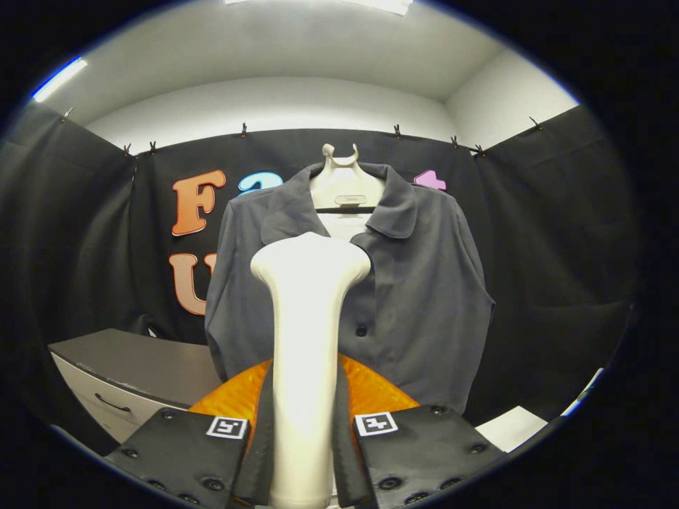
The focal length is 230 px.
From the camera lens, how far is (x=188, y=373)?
0.33 meters

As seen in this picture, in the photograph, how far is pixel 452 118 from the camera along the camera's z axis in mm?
1269

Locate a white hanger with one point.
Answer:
(344, 185)

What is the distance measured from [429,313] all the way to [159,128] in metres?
1.75

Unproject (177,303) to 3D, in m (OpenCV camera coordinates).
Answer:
(-0.797, 0.283, 0.897)

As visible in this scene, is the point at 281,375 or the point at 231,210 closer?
the point at 281,375

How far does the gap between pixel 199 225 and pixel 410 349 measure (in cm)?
100.7

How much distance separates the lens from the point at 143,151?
2.770ft

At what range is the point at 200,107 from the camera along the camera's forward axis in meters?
0.95

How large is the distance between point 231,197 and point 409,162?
0.87m

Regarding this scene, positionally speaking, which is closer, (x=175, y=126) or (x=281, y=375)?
(x=281, y=375)

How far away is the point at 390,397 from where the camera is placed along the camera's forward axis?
82 mm

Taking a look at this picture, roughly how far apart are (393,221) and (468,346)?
255mm

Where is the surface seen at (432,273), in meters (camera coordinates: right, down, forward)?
(0.136, 0.031, 0.309)

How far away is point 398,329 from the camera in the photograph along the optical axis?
0.29 m

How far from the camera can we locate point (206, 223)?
2.953 ft

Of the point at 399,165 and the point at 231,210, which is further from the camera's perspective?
the point at 399,165

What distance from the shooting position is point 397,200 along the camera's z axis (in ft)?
1.06
